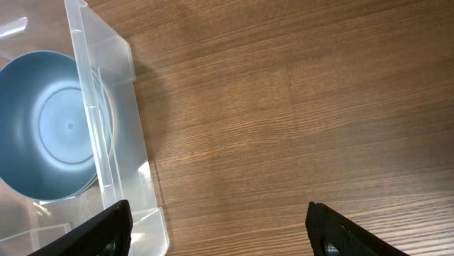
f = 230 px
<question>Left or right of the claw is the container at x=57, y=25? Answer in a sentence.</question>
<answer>It's left for the container at x=57, y=25.</answer>
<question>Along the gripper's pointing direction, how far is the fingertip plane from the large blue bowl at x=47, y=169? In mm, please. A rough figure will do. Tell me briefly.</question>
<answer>The large blue bowl at x=47, y=169: 215 millimetres.</answer>
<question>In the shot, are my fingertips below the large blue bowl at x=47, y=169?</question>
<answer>Yes.</answer>
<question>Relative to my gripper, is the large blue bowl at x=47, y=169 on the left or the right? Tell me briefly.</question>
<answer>Looks like left.</answer>
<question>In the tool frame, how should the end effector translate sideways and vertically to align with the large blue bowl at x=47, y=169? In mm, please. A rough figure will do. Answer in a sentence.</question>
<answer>Move 271 millimetres left and 131 millimetres down.</answer>
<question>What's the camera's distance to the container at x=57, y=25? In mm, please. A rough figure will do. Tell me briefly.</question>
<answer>Maybe 323 millimetres.</answer>
